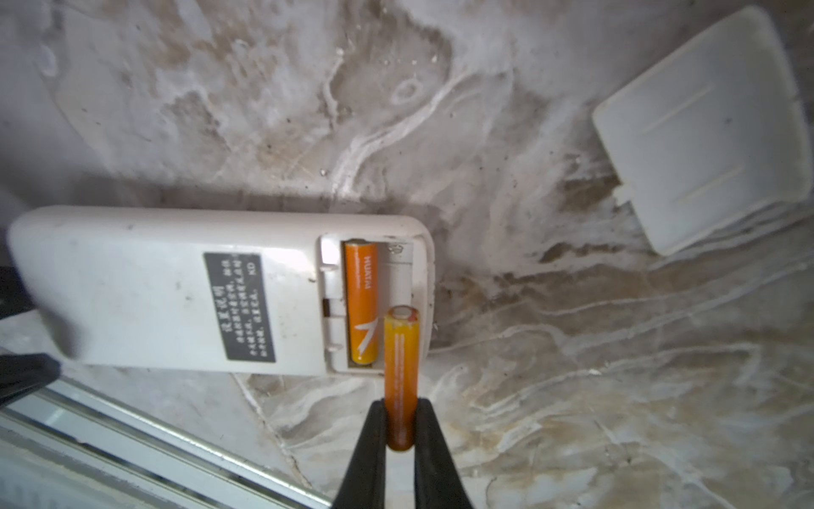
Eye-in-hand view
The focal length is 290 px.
Q1. What would a ruler say the orange battery at (401, 352) is, lengthwise?
A1. roughly 42 millimetres

Q2. what is distance between the seated battery at (361, 303) and the remote at (132, 286)
A2. roughly 73 millimetres

Q3. distance from camera to the seated battery at (361, 303)?
A3. roughly 90 millimetres

Q4. How far is the loose cover at (705, 132) from where the picture was taken?
A4. roughly 76 millimetres

